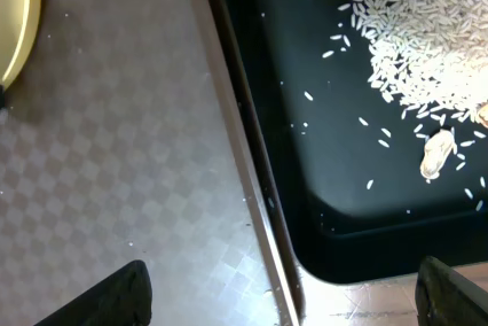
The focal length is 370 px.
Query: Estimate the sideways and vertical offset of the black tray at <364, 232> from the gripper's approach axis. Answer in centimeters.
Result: Move 5.3 cm right and 6.5 cm down.
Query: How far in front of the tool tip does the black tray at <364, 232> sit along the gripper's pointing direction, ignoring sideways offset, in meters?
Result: 0.114 m forward.
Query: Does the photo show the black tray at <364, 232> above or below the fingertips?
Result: The black tray at <364, 232> appears above the fingertips in the photo.
